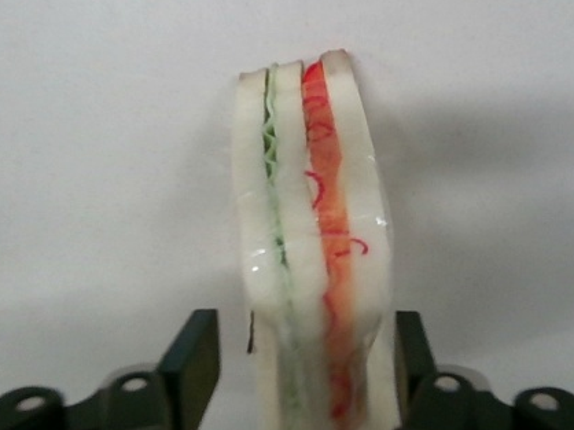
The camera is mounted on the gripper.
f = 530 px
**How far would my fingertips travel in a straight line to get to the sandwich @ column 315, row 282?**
1.8 centimetres

